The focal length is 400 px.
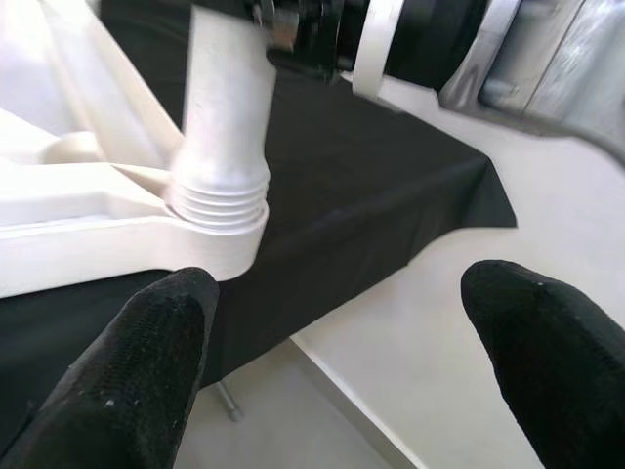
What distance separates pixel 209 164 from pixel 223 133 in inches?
0.79

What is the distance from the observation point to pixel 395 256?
1.576 ft

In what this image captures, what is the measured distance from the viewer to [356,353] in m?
0.879

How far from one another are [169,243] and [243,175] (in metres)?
0.059

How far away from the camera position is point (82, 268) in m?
0.218

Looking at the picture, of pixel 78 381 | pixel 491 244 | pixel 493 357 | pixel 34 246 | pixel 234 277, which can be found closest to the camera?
pixel 78 381

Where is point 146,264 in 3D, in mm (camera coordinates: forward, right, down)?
(238, -100, 18)

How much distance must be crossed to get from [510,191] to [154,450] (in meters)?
0.602

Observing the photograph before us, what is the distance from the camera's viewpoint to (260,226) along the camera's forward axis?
0.258m

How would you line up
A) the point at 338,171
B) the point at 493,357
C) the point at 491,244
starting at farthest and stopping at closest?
the point at 491,244, the point at 338,171, the point at 493,357

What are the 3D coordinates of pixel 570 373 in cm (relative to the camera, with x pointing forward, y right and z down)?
(6.6, 4.3, 2.3)

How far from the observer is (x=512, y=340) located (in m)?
0.081

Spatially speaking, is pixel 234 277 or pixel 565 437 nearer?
pixel 565 437

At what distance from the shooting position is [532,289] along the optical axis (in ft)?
0.265

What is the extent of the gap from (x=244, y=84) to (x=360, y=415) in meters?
0.854

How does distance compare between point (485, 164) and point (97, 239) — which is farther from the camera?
point (485, 164)

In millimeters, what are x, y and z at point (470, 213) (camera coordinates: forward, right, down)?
(592, 231, -30)

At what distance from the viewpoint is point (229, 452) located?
2.643 feet

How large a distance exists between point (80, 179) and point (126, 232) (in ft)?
0.118

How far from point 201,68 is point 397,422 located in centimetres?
86.2

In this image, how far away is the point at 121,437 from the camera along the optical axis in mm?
55

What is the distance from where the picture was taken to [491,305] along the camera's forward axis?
9.0cm

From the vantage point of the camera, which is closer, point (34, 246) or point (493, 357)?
point (493, 357)
